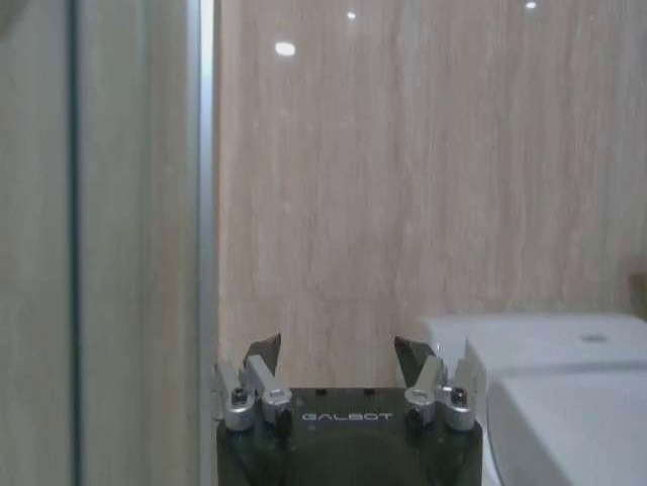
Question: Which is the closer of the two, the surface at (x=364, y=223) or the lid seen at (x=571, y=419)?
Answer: Looks like the lid seen at (x=571, y=419).

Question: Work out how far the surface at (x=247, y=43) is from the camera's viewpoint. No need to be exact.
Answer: Depth: 62 cm.

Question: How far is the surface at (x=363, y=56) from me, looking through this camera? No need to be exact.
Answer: Depth: 65 cm.

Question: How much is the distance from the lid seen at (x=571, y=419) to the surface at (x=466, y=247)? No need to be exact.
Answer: ~37 cm

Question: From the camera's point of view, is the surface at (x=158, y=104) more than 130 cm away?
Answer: No.

